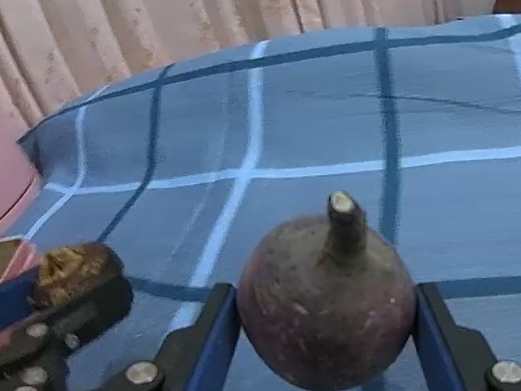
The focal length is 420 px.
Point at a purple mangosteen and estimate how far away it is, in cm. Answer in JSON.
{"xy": [326, 315], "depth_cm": 9.4}
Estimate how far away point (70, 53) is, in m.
0.899
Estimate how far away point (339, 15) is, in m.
1.591
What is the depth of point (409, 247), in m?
0.212
